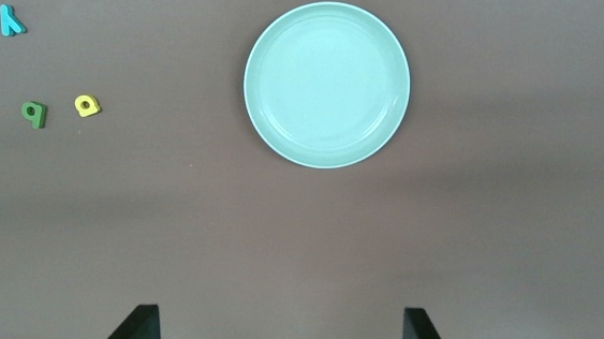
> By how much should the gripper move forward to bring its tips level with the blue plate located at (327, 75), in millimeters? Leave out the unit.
364
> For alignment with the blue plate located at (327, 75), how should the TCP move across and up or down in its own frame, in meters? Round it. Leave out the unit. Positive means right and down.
[0.03, -0.13]
